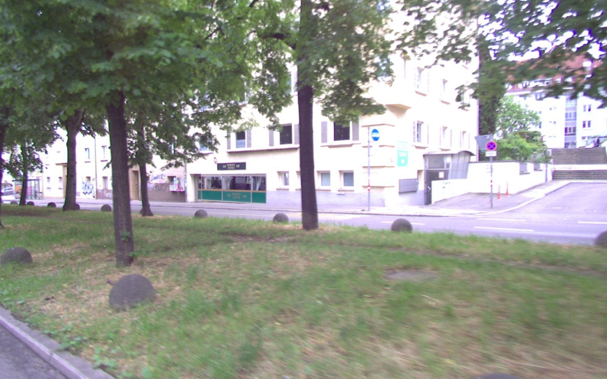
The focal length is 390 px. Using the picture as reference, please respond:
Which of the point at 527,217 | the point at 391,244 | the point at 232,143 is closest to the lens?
the point at 391,244

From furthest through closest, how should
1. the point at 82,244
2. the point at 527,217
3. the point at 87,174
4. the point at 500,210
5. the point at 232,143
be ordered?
1. the point at 87,174
2. the point at 232,143
3. the point at 500,210
4. the point at 527,217
5. the point at 82,244

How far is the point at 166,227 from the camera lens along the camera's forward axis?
35.6ft

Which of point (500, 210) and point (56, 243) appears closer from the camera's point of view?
point (56, 243)

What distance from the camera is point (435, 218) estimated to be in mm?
15064

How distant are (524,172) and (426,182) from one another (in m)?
7.09

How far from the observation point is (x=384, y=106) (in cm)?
714

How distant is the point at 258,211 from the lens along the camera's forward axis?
21.7 metres

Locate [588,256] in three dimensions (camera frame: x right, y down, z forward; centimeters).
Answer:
(392, 90, 568)

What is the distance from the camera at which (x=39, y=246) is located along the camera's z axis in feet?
27.2

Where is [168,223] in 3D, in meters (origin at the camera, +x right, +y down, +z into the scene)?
(-4.14, 1.00, 11.82)

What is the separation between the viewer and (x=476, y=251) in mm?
6319

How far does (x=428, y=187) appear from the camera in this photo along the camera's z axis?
23.3 metres

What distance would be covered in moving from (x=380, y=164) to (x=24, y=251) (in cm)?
1536

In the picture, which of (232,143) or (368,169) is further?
(232,143)

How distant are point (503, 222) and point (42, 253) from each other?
1301cm

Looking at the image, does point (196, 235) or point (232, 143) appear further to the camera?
point (232, 143)

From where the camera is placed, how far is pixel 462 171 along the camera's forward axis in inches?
983

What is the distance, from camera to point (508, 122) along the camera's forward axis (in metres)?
66.1

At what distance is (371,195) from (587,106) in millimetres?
72828

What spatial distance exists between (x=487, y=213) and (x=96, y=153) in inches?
1468

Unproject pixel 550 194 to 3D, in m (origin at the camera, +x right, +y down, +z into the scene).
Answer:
(14.16, 0.27, 23.50)

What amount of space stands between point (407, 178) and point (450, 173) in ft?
8.97
